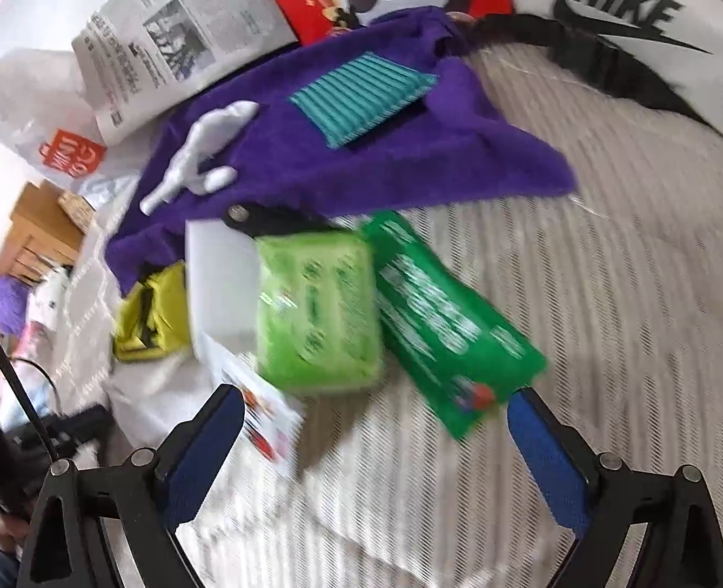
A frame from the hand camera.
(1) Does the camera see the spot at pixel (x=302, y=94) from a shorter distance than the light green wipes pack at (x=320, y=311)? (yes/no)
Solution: no
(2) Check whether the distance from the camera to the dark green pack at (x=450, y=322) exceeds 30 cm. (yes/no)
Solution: no
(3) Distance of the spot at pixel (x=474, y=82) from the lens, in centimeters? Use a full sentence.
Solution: In camera coordinates, the spot at pixel (x=474, y=82) has a depth of 16.9 cm.
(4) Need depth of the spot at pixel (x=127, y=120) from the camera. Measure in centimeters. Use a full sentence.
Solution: Seen from the camera, the spot at pixel (x=127, y=120) lies at a depth of 28.9 cm.
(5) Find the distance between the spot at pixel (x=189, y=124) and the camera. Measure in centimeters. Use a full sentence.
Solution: Relative to the camera, the spot at pixel (x=189, y=124) sits at a depth of 33.0 cm.
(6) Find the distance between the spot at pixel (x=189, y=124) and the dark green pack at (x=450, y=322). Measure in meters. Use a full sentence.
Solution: Going straight from the spot at pixel (x=189, y=124) to the dark green pack at (x=450, y=322) covers 0.379 m.
